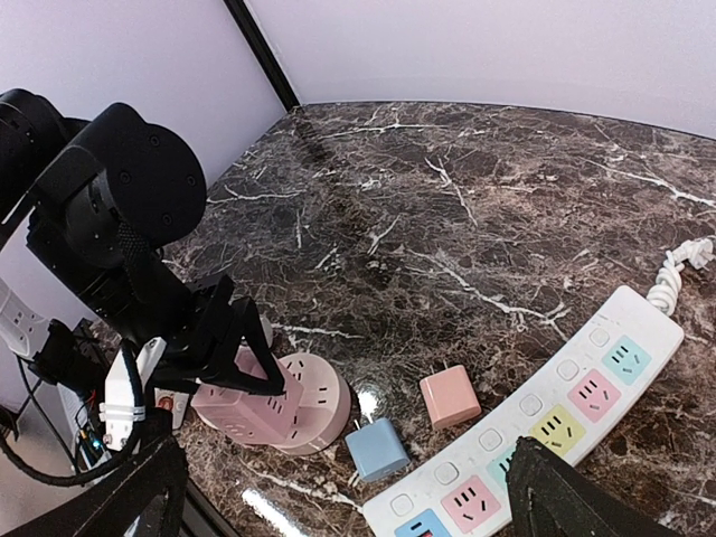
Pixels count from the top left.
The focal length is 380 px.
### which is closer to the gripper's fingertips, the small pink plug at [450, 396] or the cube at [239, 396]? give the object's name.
the cube

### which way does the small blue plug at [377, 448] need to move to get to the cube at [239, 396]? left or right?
left

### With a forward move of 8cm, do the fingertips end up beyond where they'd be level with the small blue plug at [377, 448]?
no

